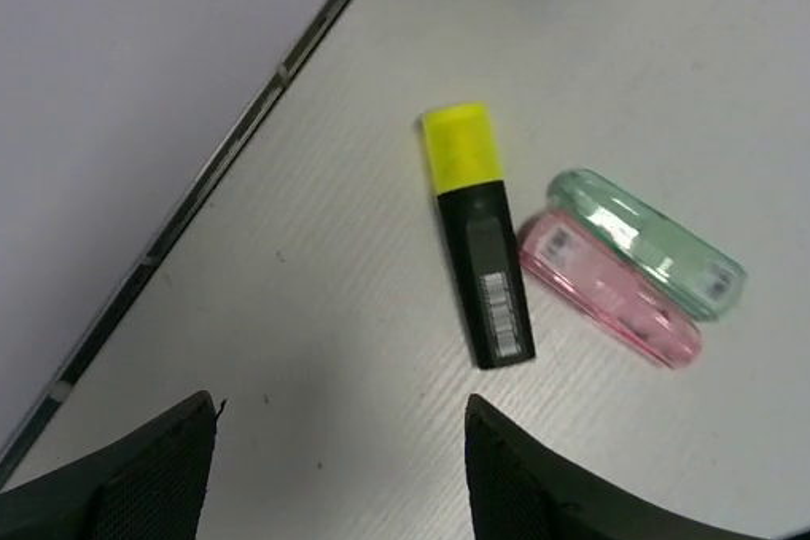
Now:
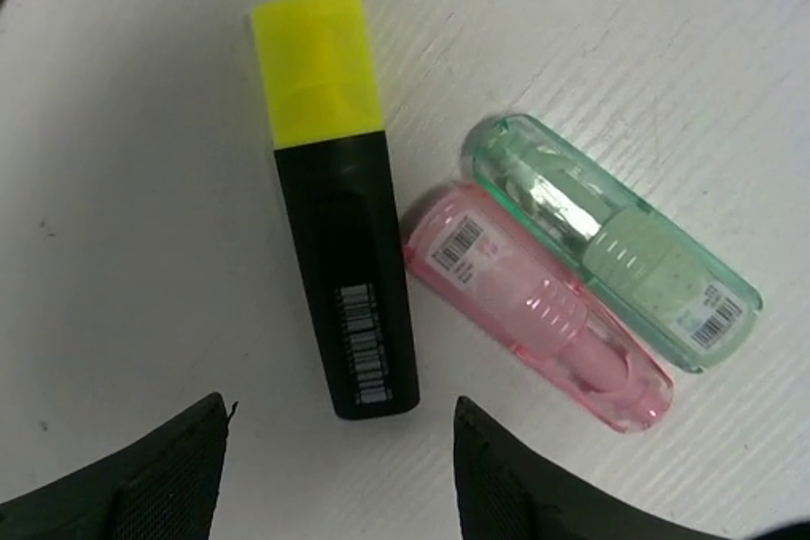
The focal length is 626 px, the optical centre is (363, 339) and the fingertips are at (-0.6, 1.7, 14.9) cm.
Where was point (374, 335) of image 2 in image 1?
[506, 306]
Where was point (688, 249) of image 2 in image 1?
[693, 241]
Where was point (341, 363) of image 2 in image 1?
[485, 328]
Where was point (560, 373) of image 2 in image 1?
[625, 329]
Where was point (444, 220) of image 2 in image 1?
[545, 231]
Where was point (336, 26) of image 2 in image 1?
[472, 122]
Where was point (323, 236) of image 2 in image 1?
[471, 243]
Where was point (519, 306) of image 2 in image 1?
[595, 284]
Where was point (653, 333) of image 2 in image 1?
[681, 295]
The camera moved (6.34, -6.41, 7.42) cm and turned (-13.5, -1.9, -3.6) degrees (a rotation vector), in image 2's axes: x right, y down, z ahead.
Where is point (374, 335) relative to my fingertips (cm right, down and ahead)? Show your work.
In image 1: (506, 306)
Lens distortion: small
Without the rotation = (506, 306) rotated by (13.5, 1.9, 3.6) degrees = (541, 163)
Disparity in y = 163 - 335 = -172 px
Pixels from centre = 163 - 339 = -176 px
Depth = (focal length * move down - pixels from centre * move ahead) / disparity = (626 * (-6.41) - (-176) * 7.42) / (-172) = (-4012.66 - (-1305.92)) / (-172) = -2706.74 / (-172) = 15.7 cm
Right of the camera = (x - centre x) * depth / focal length = (374 - 363) * 15.7 / 626 = 0.3 cm
Down from the camera = (y - centre y) * depth / focal length = (335 - 339) * 15.7 / 626 = -0.1 cm
Offset = (right, down, depth) - fingertips = (0.3, -0.1, 15.7) - (-0.6, 1.7, 14.9) = (0.9, -1.8, 0.8) cm
Is that point where the fingertips would close? no
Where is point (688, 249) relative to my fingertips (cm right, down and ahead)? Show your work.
In image 1: (693, 241)
Lens distortion: small
Without the rotation = (693, 241) rotated by (13.5, 1.9, 3.6) degrees = (754, 102)
Disparity in y = 102 - 249 = -147 px
Pixels from centre = 102 - 339 = -237 px
Depth = (focal length * move down - pixels from centre * move ahead) / disparity = (626 * (-6.41) - (-237) * 7.42) / (-147) = (-4012.66 - (-1758.54)) / (-147) = -2254.12 / (-147) = 15.3 cm
Right of the camera = (x - centre x) * depth / focal length = (688 - 363) * 15.3 / 626 = 7.9 cm
Down from the camera = (y - centre y) * depth / focal length = (249 - 339) * 15.3 / 626 = -2.2 cm
Offset = (right, down, depth) - fingertips = (7.9, -2.2, 15.3) - (-0.6, 1.7, 14.9) = (8.5, -3.9, 0.4) cm
Is that point where the fingertips would close? no
